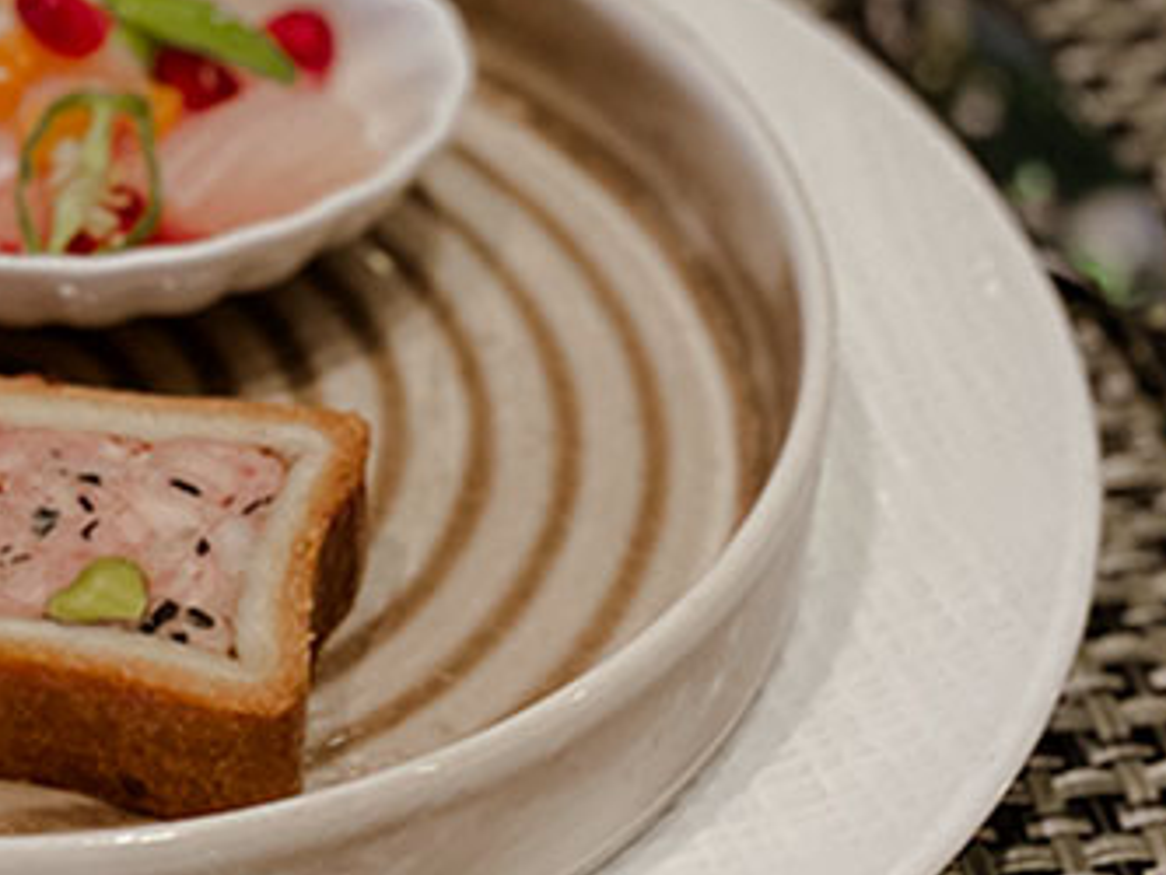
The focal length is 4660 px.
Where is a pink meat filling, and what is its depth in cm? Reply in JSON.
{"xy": [12, 516], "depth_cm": 52.9}
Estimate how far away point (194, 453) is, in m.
0.541
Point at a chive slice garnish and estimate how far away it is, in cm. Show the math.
Position in the image: (85, 169)
Endpoints: (43, 253), (127, 92)
Size in pixels = √((127 − 43)² + (253 − 92)²) = 182 px
Real size ≈ 2.3 cm
Distance = focal length × real size ÷ size in pixels = 4660 × 2.3 ÷ 182 = 58.9 cm
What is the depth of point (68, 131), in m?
0.597
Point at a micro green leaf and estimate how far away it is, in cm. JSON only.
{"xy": [197, 29], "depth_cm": 60.3}
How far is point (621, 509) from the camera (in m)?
0.560
